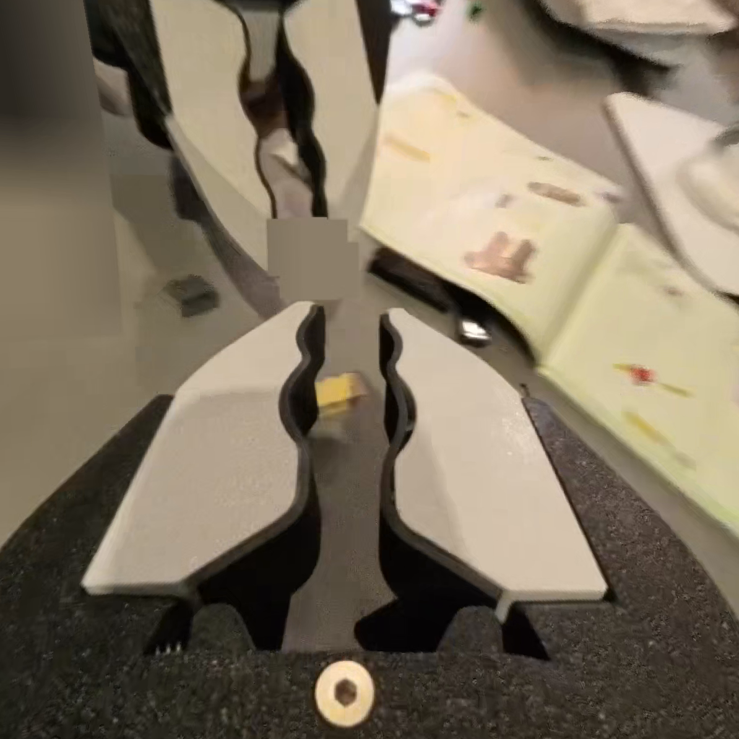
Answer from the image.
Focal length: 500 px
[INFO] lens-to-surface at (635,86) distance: 0.497 m.
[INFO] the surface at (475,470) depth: 0.080 m.
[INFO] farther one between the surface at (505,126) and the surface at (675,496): The surface at (505,126).
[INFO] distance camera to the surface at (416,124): 0.338 m.
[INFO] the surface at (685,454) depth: 0.281 m.
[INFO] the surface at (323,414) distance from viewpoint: 0.215 m.
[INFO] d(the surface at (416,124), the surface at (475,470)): 0.318 m.
